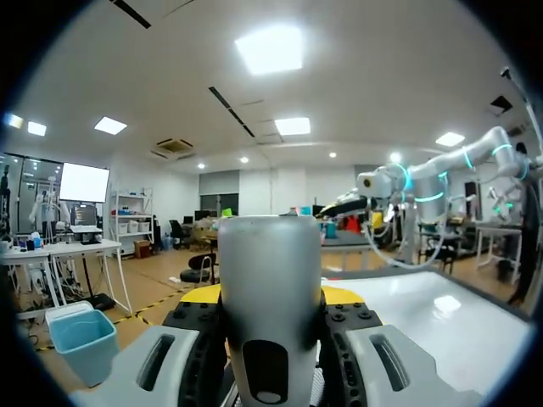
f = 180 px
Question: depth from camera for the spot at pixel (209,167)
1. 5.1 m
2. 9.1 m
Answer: 1.

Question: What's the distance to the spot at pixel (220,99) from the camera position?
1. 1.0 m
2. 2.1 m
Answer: 2.

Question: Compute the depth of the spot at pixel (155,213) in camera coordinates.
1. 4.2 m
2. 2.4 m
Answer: 1.

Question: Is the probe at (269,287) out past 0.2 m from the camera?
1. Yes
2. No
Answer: 2.

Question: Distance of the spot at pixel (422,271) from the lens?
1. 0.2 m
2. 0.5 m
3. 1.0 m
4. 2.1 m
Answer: 2.

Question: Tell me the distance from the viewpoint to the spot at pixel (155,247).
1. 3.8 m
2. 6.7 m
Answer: 1.

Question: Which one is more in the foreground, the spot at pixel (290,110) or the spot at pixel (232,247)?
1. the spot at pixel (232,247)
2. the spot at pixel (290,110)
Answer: 1.

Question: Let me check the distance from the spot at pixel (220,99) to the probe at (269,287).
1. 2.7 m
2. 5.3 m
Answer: 1.

